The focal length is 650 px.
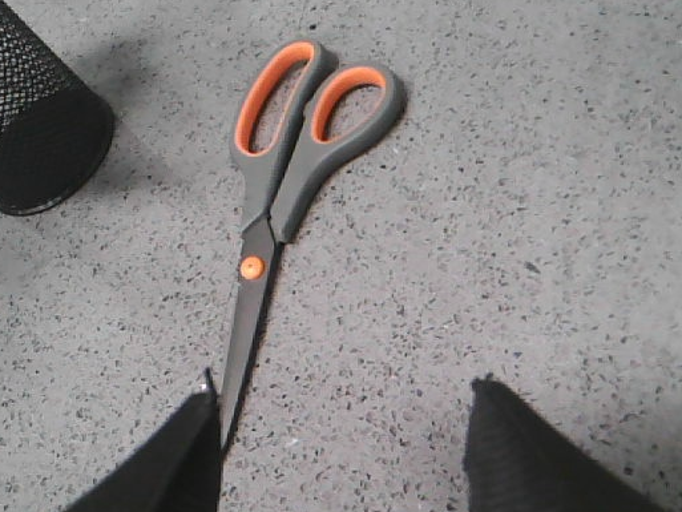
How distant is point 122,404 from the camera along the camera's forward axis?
27.0 cm

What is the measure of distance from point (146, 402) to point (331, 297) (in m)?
0.087

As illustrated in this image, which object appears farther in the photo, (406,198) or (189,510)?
(406,198)

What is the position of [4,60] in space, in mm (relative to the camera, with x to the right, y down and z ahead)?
(-148, -86, 291)

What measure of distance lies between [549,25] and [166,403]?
230 millimetres

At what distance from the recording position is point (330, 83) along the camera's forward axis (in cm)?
30.0

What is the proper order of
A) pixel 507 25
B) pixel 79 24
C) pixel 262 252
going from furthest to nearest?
1. pixel 79 24
2. pixel 507 25
3. pixel 262 252

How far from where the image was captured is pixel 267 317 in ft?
0.876

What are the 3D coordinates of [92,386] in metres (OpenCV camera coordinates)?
(-0.106, 0.056, 0.280)

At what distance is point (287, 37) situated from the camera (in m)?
0.344

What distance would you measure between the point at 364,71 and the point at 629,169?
0.122m

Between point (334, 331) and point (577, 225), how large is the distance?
0.327 feet

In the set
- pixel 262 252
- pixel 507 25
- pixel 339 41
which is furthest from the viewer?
pixel 339 41

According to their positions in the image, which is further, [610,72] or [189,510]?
[610,72]

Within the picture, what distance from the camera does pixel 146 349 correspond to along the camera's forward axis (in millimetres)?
280

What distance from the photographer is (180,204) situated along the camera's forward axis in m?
0.313

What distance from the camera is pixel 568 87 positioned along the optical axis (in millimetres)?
270

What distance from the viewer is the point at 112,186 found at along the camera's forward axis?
0.334m

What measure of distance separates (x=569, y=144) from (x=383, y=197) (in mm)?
77

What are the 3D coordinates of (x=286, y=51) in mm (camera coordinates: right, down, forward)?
(-26, -100, 318)

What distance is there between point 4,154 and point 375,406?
0.701 ft

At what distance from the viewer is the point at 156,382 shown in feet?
0.887
